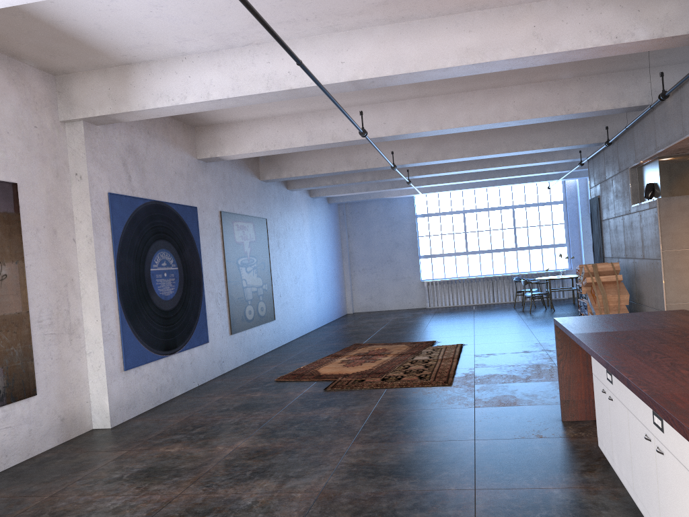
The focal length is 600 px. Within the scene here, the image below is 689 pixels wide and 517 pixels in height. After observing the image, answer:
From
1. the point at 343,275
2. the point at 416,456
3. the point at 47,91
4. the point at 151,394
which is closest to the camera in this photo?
the point at 416,456

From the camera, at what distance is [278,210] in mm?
13182

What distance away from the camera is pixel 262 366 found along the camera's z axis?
10.1 m

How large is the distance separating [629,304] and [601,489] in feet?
21.1

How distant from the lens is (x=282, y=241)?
13342 mm

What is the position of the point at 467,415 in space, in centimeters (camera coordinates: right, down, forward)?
(98, 145, 600)

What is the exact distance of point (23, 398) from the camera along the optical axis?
18.9 ft

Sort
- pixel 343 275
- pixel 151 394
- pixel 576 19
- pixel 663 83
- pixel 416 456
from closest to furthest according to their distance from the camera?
pixel 416 456 → pixel 576 19 → pixel 663 83 → pixel 151 394 → pixel 343 275

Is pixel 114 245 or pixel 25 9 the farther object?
pixel 114 245

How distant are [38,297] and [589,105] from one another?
7342mm

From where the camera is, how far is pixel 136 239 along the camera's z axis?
7529 millimetres

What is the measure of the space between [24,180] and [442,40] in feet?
14.5

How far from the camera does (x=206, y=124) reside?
9304mm

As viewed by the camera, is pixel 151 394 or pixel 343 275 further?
pixel 343 275

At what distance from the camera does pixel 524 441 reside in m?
5.06

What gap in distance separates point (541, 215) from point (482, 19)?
13.4 m

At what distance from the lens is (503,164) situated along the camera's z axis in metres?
13.1

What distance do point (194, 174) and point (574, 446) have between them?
690cm

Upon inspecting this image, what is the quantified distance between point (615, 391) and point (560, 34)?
358 centimetres

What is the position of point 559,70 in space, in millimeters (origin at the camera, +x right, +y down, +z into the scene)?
(2537, -2694, 7981)

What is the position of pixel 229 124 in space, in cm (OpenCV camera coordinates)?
(-219, -230, 930)

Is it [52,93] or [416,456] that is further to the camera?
[52,93]

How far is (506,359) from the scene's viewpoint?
8.92 m
